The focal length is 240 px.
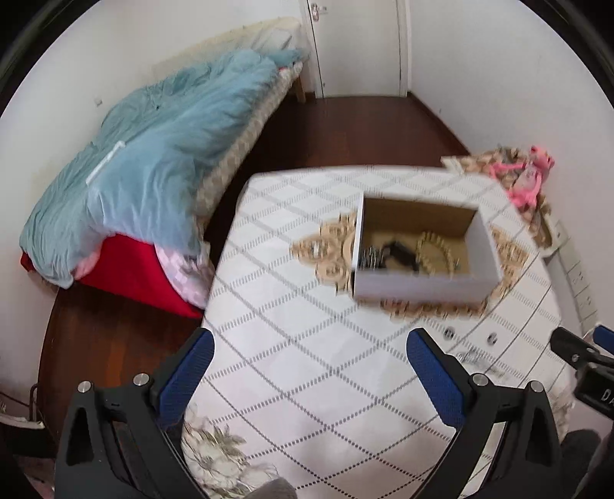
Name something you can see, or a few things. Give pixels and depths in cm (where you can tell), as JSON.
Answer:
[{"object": "beaded necklace", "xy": [436, 249]}, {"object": "box", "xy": [418, 286], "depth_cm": 23.9}]

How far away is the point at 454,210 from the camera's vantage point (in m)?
0.28

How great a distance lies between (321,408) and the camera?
22.3 cm

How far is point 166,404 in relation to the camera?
0.190ft

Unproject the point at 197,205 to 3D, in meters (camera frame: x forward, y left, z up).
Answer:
(0.475, 0.250, 0.123)

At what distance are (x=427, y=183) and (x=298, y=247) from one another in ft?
0.93

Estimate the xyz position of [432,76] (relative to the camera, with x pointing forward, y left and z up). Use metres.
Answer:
(1.193, -0.945, 1.405)

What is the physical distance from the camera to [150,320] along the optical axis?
0.80 meters

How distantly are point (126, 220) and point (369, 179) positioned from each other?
0.47 m

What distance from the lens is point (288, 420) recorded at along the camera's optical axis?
0.22 meters

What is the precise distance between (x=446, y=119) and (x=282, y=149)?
1.19 metres

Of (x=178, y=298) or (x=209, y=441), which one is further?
(x=178, y=298)

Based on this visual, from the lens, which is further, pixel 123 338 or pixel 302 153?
pixel 302 153

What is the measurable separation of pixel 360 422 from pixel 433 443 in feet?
0.31

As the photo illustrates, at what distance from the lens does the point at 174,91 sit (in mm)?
1211

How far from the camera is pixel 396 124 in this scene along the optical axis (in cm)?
146.2

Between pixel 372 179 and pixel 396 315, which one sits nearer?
pixel 396 315

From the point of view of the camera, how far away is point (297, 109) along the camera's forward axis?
5.945 ft
